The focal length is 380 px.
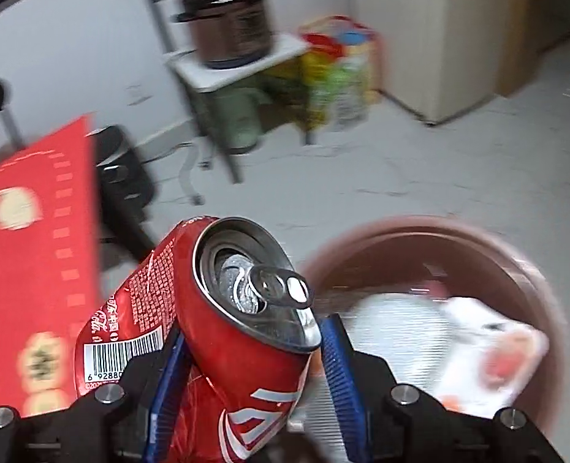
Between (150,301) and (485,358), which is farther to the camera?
(485,358)

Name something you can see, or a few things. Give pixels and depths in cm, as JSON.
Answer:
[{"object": "crushed red soda can", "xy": [220, 346], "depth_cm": 9.7}, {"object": "brown trash bin", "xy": [545, 309], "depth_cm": 26.3}]

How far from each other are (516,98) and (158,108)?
163.7 centimetres

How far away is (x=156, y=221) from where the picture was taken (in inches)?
52.44

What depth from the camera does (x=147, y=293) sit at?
125 millimetres

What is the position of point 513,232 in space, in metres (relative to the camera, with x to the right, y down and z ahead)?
(0.759, 0.005, 1.084)

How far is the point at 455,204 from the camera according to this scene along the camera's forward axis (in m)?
1.18

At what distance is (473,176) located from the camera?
1.24 metres

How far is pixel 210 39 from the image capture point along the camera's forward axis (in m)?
0.99

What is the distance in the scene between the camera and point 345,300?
34.3 cm

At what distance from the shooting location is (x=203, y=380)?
101 mm

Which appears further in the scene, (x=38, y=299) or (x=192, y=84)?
(x=192, y=84)

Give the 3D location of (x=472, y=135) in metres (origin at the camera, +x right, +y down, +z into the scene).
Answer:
(0.766, -0.382, 1.364)

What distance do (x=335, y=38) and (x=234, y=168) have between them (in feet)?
2.24

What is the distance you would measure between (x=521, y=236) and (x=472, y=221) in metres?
0.18

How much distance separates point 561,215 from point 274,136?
116.6 centimetres

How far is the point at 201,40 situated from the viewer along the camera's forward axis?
1000 millimetres

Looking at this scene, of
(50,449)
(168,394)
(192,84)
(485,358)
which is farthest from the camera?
(192,84)
